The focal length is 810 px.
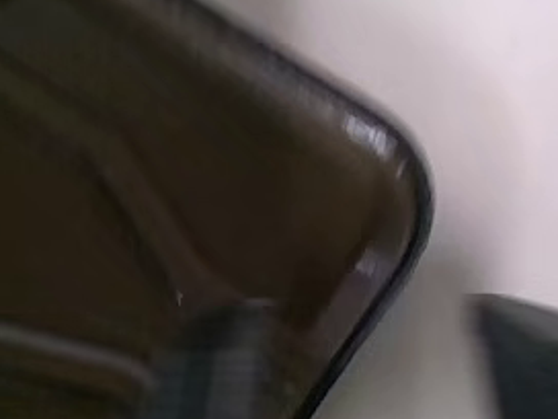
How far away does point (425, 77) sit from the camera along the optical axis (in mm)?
120

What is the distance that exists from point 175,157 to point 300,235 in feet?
0.06

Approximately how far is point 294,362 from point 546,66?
2.27 inches

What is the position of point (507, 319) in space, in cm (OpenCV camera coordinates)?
(2.4, 1.2, 8.7)

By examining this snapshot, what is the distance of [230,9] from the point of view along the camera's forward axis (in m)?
0.12

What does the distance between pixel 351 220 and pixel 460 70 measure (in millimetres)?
30

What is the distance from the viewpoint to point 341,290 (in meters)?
0.11

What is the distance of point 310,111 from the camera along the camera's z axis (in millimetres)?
114

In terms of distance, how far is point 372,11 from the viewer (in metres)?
0.12

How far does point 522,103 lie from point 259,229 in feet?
0.15

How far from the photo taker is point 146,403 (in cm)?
7.2

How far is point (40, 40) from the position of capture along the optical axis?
11.9 centimetres

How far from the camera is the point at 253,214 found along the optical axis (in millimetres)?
101

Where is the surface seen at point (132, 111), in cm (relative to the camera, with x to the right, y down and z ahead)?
(-1.9, -1.3, 10.7)

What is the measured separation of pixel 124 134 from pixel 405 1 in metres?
0.05

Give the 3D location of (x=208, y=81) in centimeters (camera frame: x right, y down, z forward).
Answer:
(-1.0, -1.7, 11.1)

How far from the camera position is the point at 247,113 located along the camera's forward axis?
0.11m

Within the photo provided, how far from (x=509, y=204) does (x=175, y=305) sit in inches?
1.92
